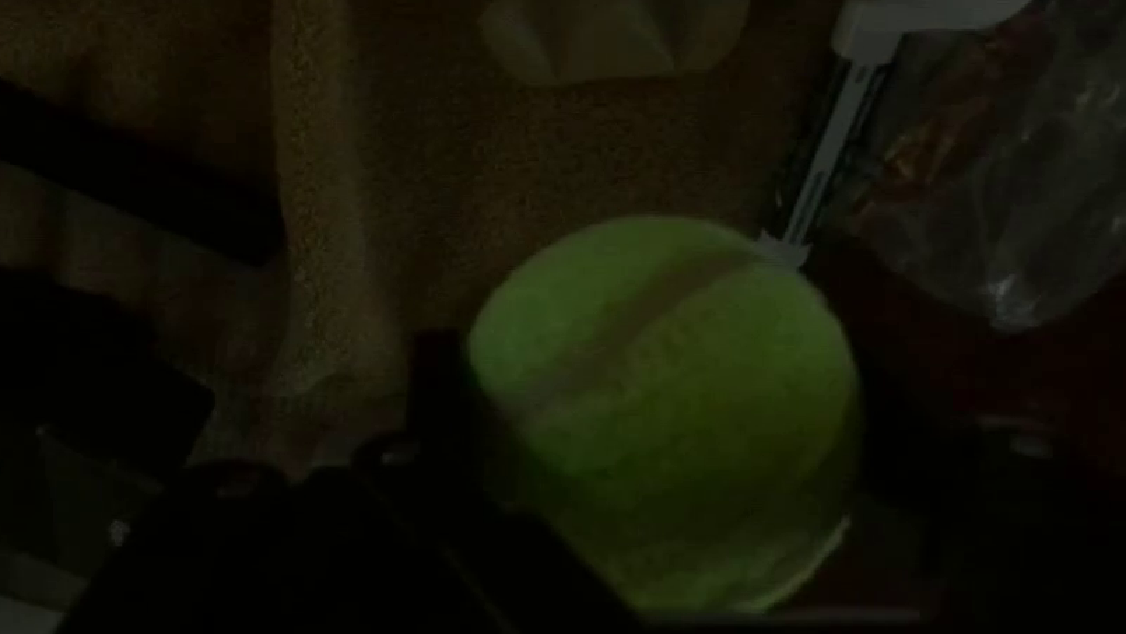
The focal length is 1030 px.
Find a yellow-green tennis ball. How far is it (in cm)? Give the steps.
Position in the image: (656, 343)
Endpoints: (495, 414), (858, 414)
Apparent span = 858 − 495 = 363 px
Physical span ≈ 5.0 cm
Depth = focal length × physical span / apparent span = 1030 × 5.0 / 363 = 14.2 cm
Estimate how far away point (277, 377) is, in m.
0.392
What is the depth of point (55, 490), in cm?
36.4
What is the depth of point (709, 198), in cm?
32.8
